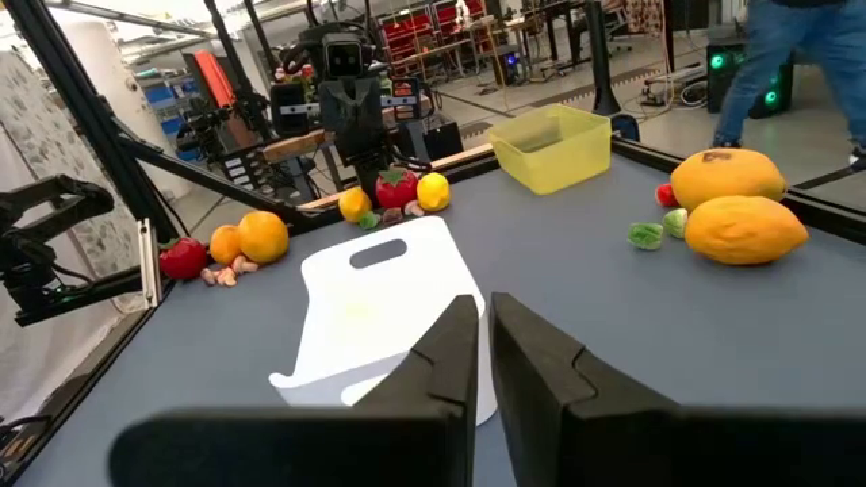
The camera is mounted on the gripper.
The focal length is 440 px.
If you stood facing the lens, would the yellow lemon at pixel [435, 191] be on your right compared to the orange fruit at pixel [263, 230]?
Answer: no
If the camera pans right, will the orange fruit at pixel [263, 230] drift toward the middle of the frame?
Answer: no
